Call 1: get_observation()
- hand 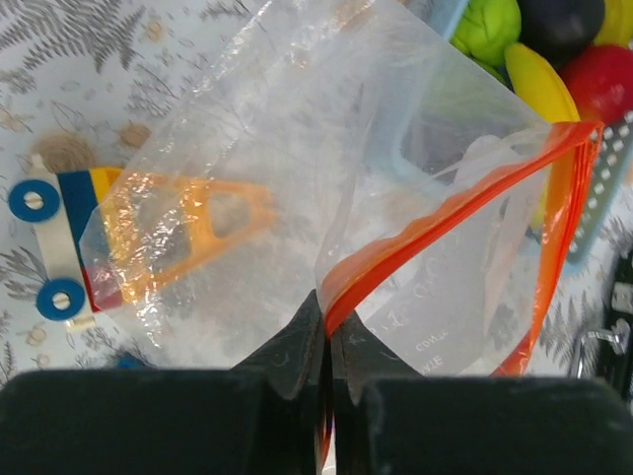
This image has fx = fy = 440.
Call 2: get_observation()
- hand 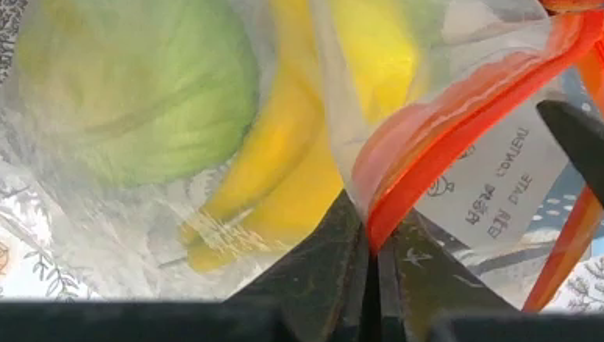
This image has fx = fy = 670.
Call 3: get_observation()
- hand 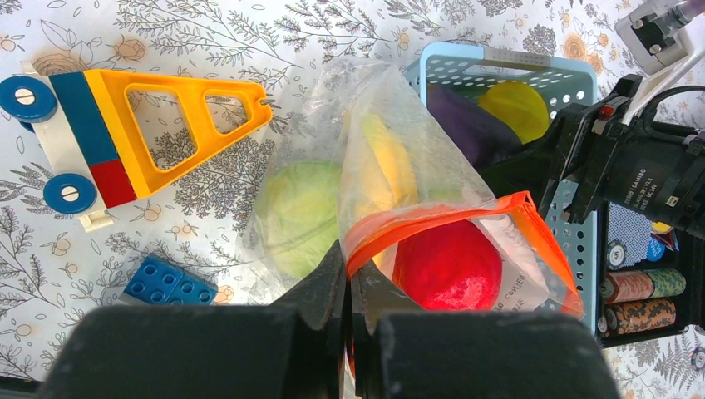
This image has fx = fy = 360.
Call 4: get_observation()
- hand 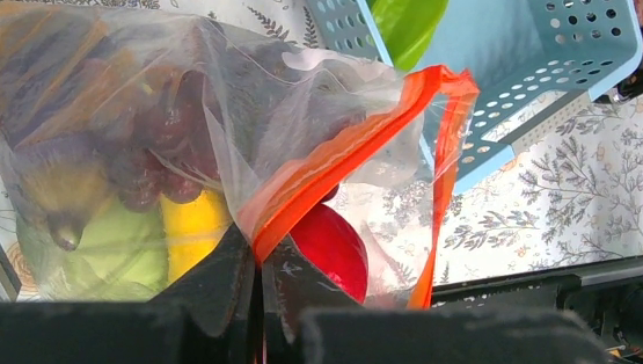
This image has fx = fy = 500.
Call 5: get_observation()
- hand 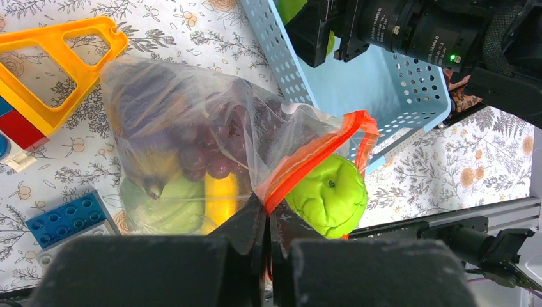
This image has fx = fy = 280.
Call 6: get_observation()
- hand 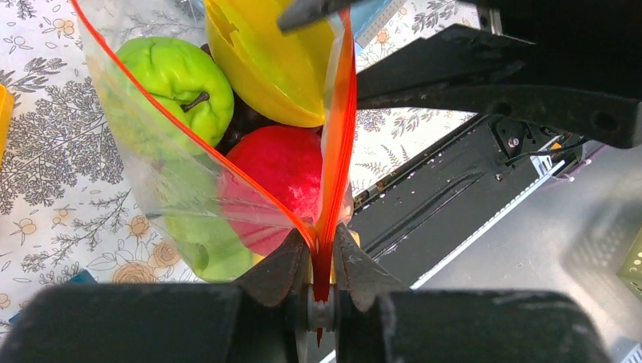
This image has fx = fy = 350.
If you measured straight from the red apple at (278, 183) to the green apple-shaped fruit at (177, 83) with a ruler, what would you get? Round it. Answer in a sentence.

The distance is about 7 cm.

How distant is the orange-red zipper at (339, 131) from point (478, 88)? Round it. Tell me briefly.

Straight line: 6 cm.

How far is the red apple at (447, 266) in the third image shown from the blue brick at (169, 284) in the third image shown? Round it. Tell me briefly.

Roughly 22 cm in a straight line.

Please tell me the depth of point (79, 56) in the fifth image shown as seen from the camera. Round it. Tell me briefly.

Approximately 29 cm.

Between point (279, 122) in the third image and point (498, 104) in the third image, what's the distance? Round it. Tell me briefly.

23 cm or so.

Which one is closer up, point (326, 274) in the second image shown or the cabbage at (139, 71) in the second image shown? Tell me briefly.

Point (326, 274) in the second image shown, it seems.

